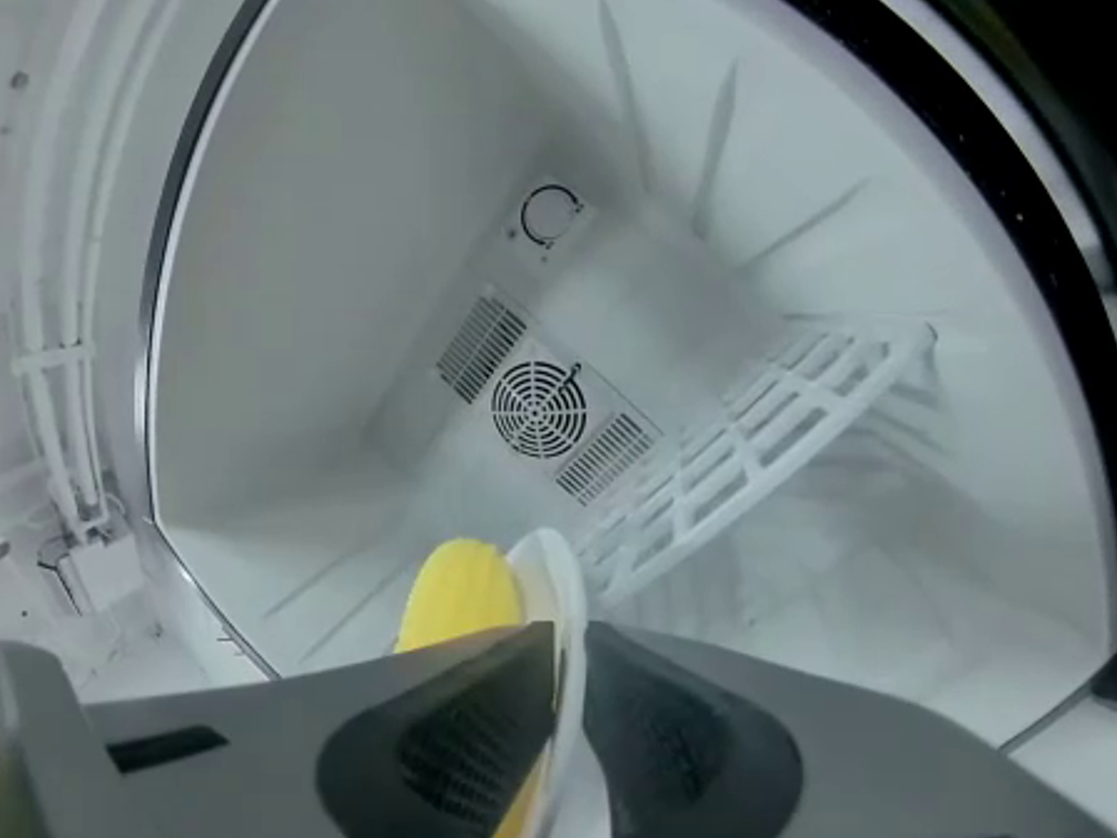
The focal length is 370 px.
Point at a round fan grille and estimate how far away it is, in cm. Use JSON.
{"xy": [539, 405], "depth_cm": 30.6}
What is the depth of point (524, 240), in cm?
27.0
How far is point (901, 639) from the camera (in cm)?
16.2
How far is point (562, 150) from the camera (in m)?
0.233
